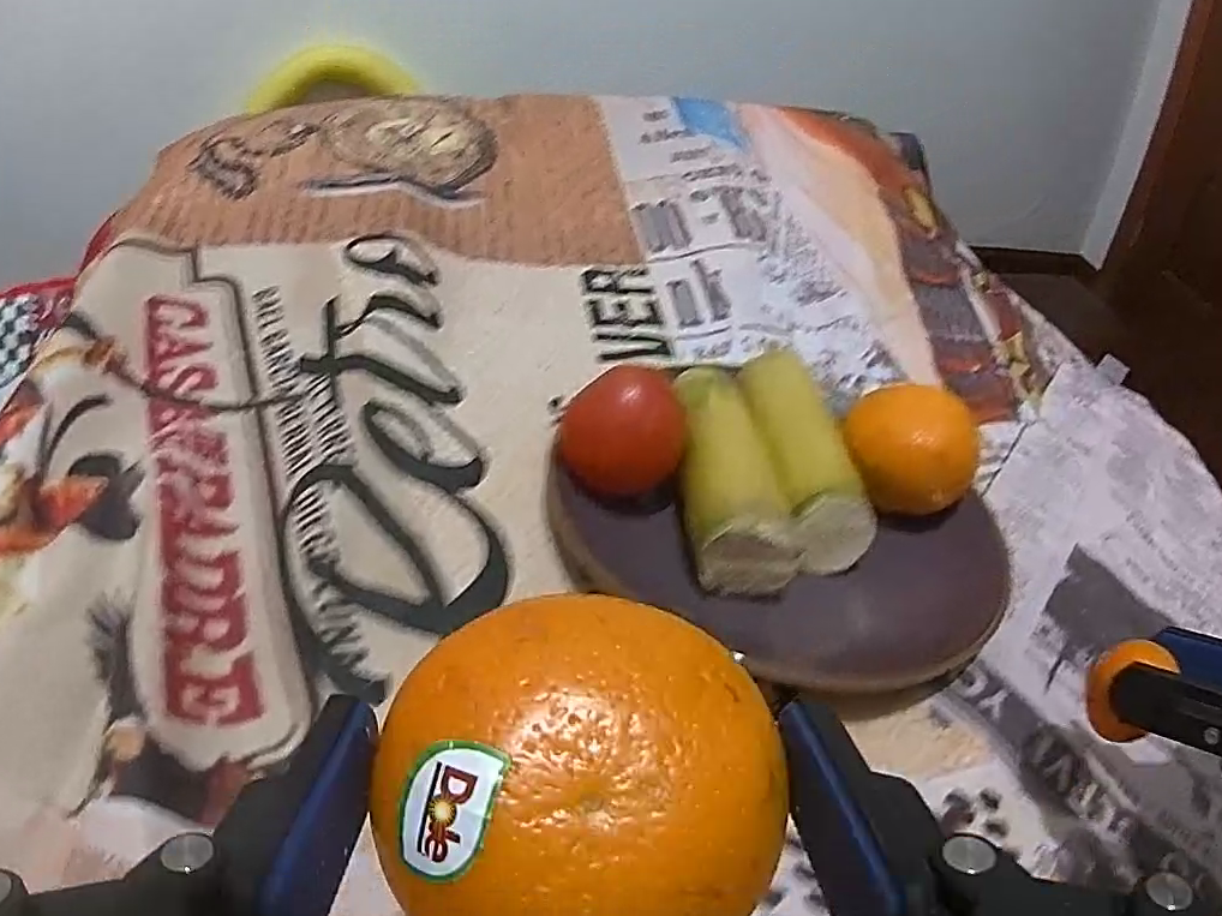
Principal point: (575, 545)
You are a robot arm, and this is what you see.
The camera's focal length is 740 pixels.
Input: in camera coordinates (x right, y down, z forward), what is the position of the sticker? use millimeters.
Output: (-17, 35, 93)
